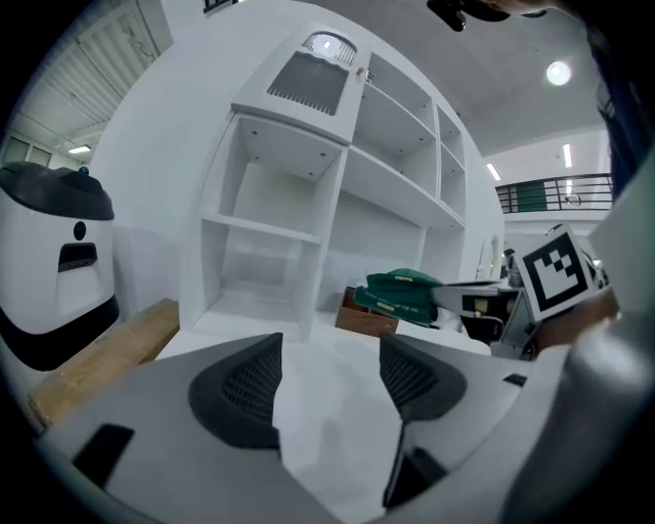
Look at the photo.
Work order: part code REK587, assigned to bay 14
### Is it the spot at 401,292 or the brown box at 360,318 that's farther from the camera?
The brown box.

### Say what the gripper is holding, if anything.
Nothing; it is empty.

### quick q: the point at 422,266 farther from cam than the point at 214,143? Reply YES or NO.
YES.

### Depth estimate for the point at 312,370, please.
254 millimeters.

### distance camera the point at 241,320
353 millimeters.

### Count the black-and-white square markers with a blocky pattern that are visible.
There is one such marker.

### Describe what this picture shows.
A wide-angle view past an open gripper with dark fingertips shows a white shelving unit with empty compartments, a brown box with green material by it, and a white and black machine on the left.

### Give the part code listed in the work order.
REK587

